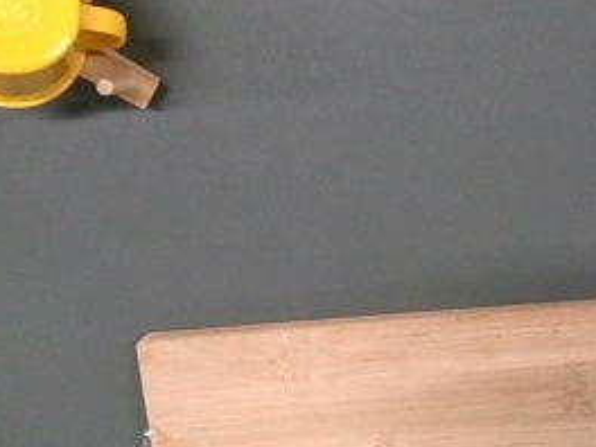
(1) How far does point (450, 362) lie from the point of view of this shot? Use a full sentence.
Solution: The image puts point (450, 362) at a depth of 0.539m.
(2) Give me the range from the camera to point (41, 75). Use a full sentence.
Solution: The distance between the lens and point (41, 75) is 0.464m.
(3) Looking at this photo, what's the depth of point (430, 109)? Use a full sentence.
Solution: The image puts point (430, 109) at a depth of 0.523m.
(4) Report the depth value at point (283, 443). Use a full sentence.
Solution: The camera's distance to point (283, 443) comes out to 0.566m.
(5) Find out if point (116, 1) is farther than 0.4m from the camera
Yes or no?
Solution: yes
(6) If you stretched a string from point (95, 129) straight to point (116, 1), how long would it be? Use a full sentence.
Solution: The estimated distance from point (116, 1) to point (95, 129) is 0.078m.
